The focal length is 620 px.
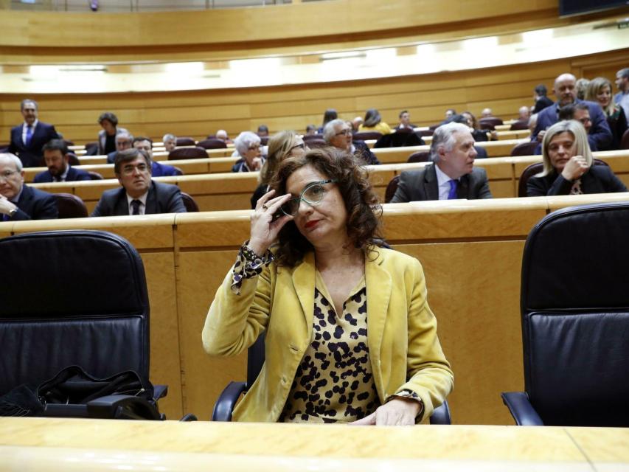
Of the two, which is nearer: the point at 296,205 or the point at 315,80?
the point at 296,205

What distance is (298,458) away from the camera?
560 mm

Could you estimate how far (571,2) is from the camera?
1036 centimetres

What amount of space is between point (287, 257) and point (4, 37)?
11593 mm

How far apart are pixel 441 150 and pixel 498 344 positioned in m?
1.49

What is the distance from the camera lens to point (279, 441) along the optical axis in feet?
2.03

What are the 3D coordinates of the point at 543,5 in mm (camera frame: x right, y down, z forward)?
(4056, -4075, 10951)

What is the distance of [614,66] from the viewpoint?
10450mm

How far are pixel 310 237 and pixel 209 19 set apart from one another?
11.7 meters

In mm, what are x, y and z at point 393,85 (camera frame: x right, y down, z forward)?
(1509, -2884, 11843)

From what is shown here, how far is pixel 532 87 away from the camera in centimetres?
1121

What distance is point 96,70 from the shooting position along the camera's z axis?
11.7 metres

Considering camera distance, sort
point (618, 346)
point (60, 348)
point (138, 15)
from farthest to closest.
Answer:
point (138, 15) → point (60, 348) → point (618, 346)

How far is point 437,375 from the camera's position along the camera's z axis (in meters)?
1.43

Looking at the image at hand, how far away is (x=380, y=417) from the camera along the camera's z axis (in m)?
1.30

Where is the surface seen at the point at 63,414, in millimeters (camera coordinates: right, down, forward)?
(-532, 378, 1311)

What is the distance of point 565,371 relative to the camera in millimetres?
1387

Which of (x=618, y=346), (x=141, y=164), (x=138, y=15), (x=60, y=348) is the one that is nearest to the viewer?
(x=618, y=346)

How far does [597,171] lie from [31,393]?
261cm

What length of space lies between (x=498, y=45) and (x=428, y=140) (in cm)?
514

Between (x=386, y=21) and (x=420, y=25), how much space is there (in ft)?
2.18

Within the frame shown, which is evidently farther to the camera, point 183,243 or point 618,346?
point 183,243

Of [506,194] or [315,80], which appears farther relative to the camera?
[315,80]
